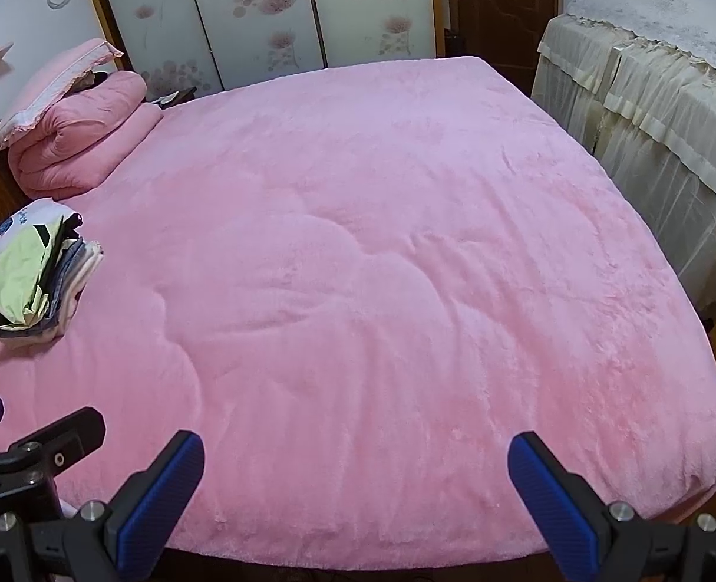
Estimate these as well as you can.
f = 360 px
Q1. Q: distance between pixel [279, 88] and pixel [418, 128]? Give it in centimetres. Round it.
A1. 80

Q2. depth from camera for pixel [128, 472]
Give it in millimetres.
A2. 380

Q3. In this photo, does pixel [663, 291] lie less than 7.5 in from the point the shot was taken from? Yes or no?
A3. no

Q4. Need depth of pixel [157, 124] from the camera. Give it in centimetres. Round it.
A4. 140

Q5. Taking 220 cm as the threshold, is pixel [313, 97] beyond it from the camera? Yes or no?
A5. no

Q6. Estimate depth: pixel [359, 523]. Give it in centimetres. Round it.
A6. 33

